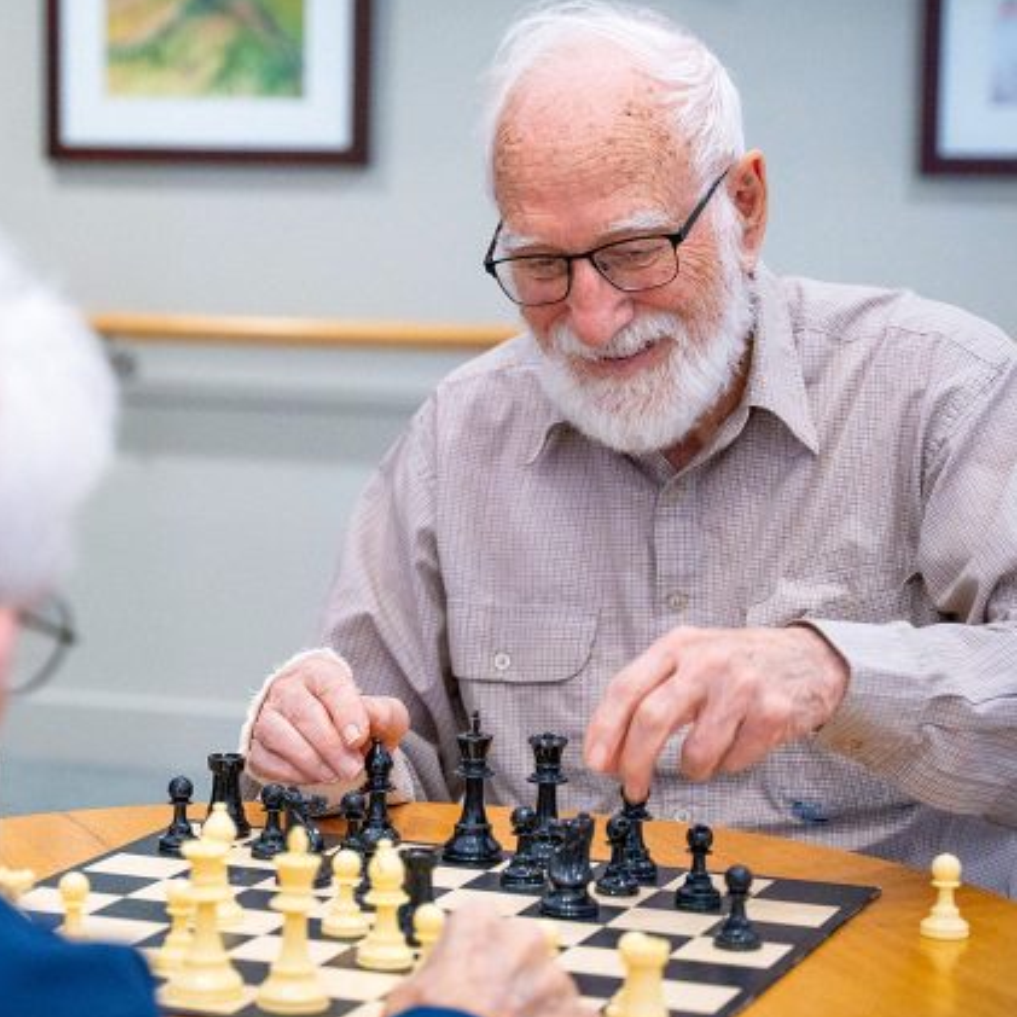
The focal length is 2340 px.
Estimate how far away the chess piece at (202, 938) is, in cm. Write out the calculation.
Opposite edges: (223, 843), (194, 1012)
Physical span ≈ 13.9 cm
Span in the image = √((223 − 194)² + (1012 − 843)²) = 171 px
Depth = focal length × physical span / span in the image = 2340 × 13.9 / 171 = 190.2 cm
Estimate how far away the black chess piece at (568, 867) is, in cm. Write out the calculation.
Opposite edges: (577, 815), (585, 921)
Physical span ≈ 9.8 cm
Span in the image = √((585 − 577)² + (921 − 815)²) = 106 px
Depth = focal length × physical span / span in the image = 2340 × 9.8 / 106 = 216.3 cm
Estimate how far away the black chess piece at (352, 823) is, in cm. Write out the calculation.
Opposite edges: (357, 790), (355, 852)
Physical span ≈ 6.5 cm
Span in the image = √((357 − 355)² + (852 − 790)²) = 62 px
Depth = focal length × physical span / span in the image = 2340 × 6.5 / 62 = 245.3 cm
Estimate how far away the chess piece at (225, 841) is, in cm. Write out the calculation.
Opposite edges: (212, 806), (241, 926)
Physical span ≈ 11.1 cm
Span in the image = √((241 − 212)² + (926 − 806)²) = 123 px
Depth = focal length × physical span / span in the image = 2340 × 11.1 / 123 = 211.2 cm
